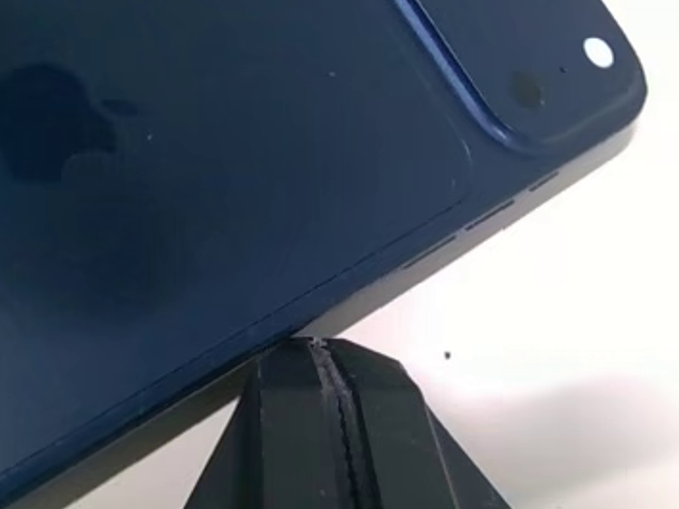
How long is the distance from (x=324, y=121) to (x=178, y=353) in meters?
0.04

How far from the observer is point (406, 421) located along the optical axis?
0.239ft

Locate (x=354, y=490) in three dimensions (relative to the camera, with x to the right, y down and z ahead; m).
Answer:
(0.001, 0.021, 0.066)

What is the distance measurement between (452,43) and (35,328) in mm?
73

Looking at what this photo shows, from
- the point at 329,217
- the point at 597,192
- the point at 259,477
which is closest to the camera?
the point at 259,477

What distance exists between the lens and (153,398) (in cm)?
8.1

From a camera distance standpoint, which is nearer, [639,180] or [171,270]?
[171,270]

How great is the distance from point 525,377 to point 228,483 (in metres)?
0.06

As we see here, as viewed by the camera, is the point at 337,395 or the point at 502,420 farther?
the point at 502,420

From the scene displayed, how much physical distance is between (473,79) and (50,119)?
0.06 meters

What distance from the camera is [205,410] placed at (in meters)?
0.10

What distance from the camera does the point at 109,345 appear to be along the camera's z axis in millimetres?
81

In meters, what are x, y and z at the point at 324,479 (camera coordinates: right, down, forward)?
(-0.001, 0.020, 0.065)

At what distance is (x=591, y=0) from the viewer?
131 millimetres

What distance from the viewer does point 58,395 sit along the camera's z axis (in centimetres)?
7.7

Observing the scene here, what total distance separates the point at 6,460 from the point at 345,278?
0.04 metres

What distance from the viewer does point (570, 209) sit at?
0.434 ft

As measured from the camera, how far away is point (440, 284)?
0.12 meters

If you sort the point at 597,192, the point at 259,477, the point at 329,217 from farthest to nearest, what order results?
the point at 597,192, the point at 329,217, the point at 259,477

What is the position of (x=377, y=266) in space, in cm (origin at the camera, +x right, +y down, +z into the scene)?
(0.5, 0.2, 9.8)

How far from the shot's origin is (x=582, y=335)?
0.402 feet

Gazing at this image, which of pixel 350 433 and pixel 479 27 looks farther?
pixel 479 27
